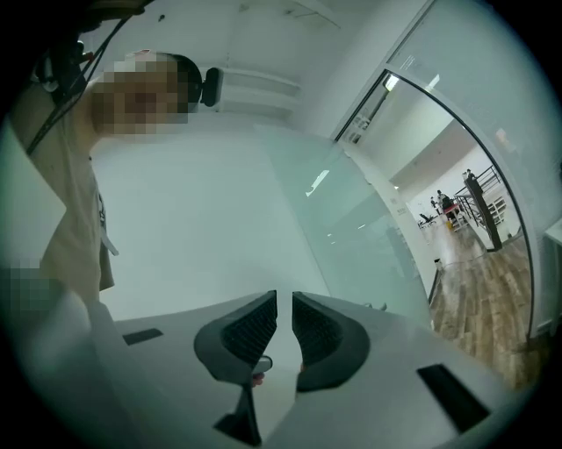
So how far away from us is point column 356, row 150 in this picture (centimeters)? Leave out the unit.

226.3

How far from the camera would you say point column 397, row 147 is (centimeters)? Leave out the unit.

183.0

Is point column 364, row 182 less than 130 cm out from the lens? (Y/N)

Y

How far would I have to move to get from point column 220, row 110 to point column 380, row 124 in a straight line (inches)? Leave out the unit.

113.2

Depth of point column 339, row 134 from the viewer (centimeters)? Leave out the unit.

111.9

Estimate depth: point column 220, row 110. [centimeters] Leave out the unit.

131.4

